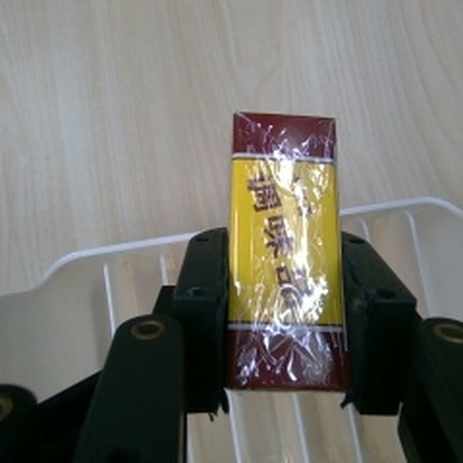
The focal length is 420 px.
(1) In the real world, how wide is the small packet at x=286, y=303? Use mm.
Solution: About 23 millimeters
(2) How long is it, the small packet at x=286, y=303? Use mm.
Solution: About 59 millimeters
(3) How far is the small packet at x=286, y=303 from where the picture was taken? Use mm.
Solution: About 86 millimeters
